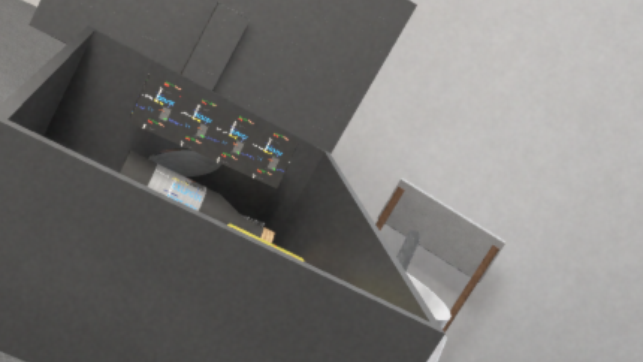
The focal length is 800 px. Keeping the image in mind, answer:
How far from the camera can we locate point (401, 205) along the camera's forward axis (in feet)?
9.24

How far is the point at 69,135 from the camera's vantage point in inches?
45.92

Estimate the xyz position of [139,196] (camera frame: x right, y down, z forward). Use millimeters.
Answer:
(-137, 12, 605)

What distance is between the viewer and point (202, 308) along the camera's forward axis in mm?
639

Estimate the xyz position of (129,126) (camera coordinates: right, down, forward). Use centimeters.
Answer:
(-28.1, -8.0, 117.6)

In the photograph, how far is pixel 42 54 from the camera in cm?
161.4

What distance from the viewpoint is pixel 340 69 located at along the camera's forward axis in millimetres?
1367

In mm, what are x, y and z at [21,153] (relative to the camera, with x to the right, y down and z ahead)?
(-218, -20, 582)

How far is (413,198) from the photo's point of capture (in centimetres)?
280.6

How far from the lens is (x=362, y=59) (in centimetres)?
136.8

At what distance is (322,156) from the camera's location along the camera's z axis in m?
1.23

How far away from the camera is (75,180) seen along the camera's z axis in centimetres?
59.3
